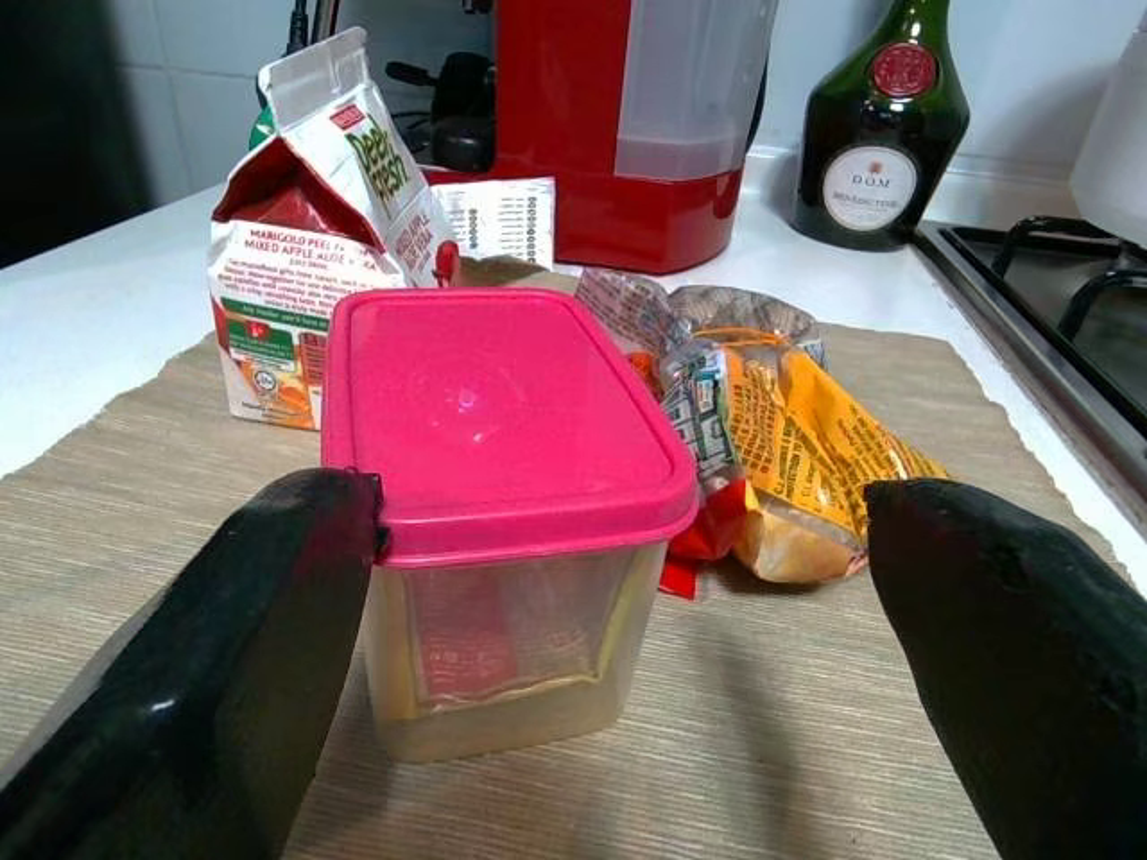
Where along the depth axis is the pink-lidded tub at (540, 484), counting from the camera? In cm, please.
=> About 11.9cm.
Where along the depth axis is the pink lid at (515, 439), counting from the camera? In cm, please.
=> About 13.0cm.
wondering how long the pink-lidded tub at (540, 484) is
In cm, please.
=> About 10.5cm.
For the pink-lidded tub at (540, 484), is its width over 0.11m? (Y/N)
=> N.
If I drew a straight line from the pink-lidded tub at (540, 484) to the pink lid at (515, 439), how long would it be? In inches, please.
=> About 0.6in.
